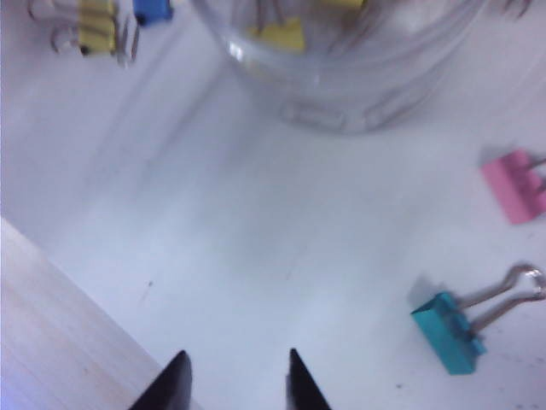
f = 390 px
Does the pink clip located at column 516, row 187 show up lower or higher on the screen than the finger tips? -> higher
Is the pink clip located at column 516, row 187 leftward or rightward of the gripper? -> right
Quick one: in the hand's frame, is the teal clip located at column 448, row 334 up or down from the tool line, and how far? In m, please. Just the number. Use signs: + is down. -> 0.029
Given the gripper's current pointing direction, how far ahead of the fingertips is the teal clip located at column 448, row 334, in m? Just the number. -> 0.032
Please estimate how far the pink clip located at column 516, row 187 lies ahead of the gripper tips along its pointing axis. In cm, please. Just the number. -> 6.6
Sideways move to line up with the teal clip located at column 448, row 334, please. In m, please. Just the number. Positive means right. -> 0.068
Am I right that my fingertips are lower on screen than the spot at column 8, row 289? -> yes
